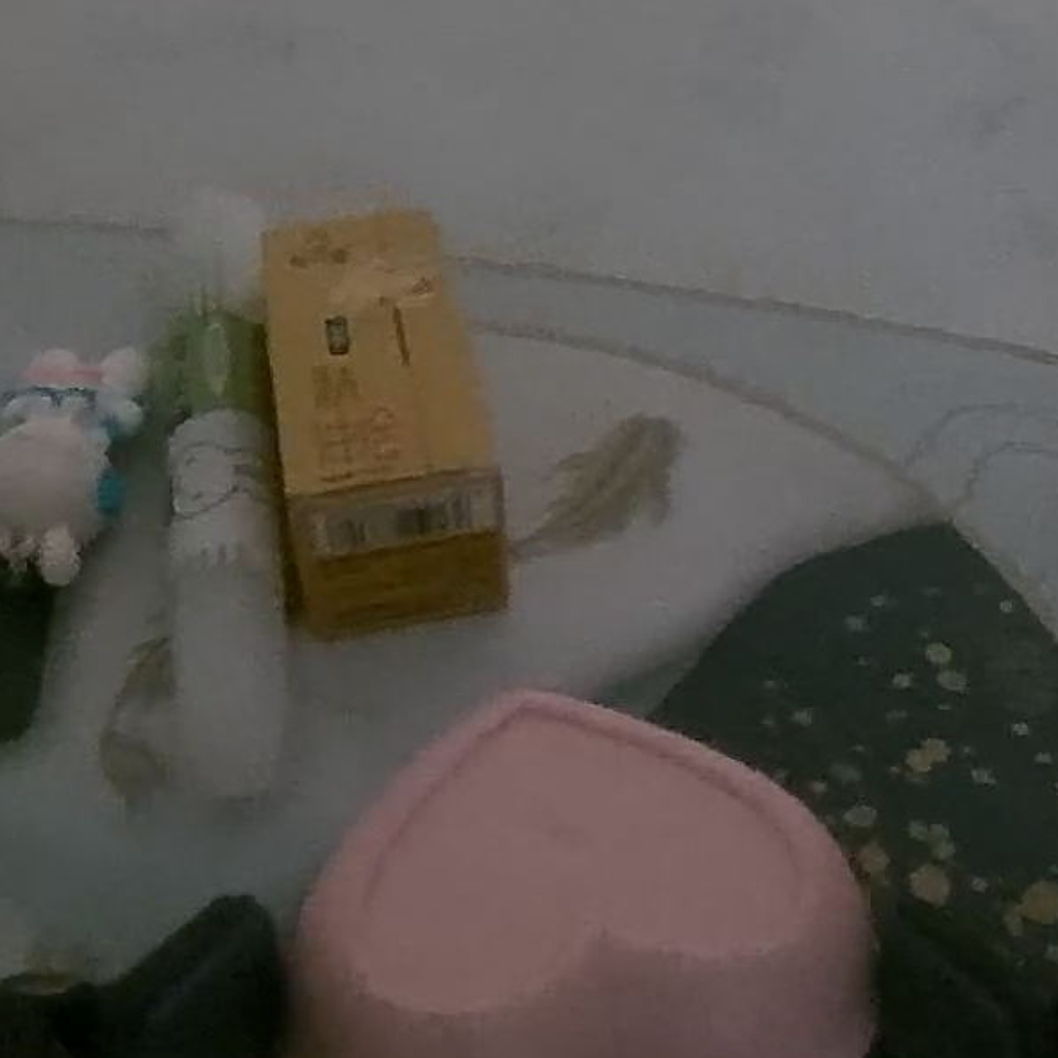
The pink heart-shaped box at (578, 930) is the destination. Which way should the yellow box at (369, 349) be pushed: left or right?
right
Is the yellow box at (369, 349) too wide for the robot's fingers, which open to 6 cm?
nope
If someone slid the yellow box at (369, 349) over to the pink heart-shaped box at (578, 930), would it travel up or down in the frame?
down
